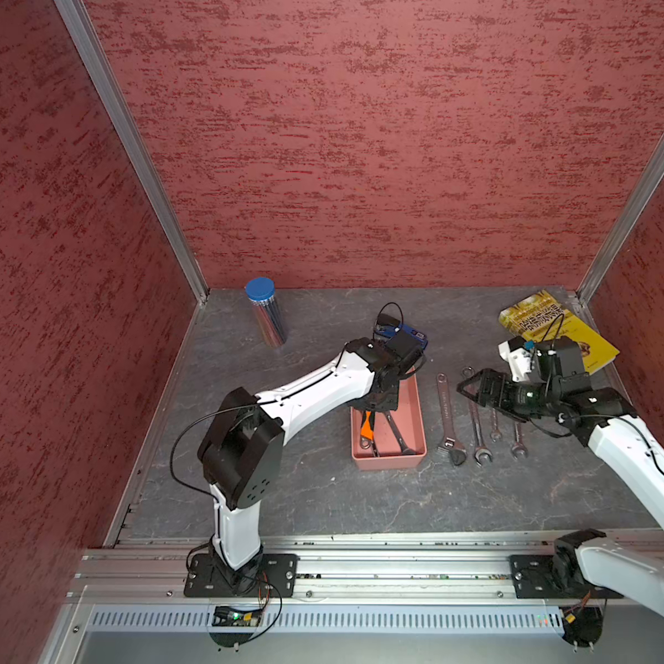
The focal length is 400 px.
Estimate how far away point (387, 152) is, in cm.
92.7
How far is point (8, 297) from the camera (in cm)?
61.3
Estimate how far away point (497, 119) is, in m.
0.87
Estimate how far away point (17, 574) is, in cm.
63.1
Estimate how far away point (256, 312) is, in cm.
98.9
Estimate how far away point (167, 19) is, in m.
0.73
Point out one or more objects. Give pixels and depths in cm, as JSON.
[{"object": "long silver combination wrench", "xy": [450, 440], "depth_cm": 92.7}, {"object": "blue capped clear tube", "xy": [260, 291], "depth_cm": 95.4}, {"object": "aluminium front rail frame", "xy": [418, 601], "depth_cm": 73.5}]
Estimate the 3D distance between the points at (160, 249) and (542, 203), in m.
1.00
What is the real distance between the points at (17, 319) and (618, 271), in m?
1.34
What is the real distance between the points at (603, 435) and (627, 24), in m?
0.75
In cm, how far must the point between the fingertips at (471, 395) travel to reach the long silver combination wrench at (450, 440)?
18.1
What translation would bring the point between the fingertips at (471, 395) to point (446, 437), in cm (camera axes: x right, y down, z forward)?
-2.6, 12.1, 13.2
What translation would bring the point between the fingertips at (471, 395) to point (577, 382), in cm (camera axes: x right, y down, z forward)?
12.1, -5.0, -18.2
